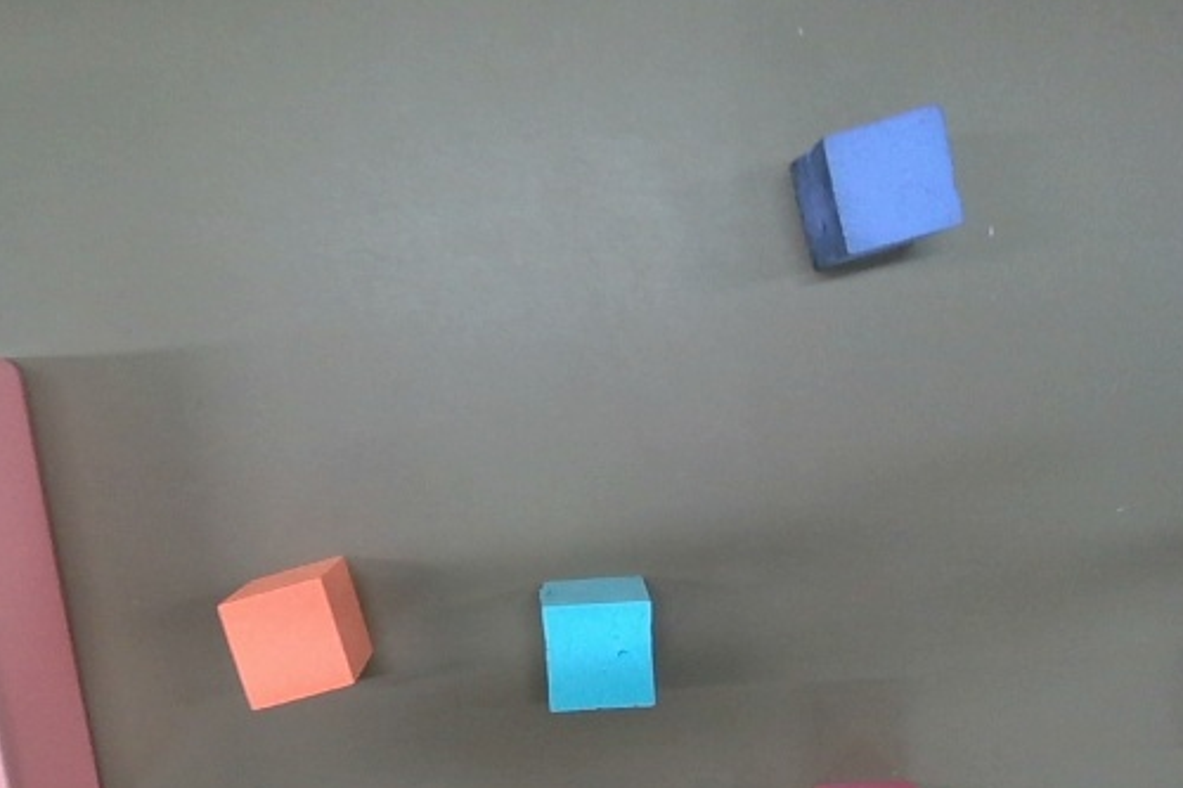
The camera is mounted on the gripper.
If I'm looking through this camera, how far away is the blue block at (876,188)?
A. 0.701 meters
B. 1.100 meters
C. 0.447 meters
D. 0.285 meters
C
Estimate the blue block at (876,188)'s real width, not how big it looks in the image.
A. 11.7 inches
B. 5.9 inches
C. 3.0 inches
C
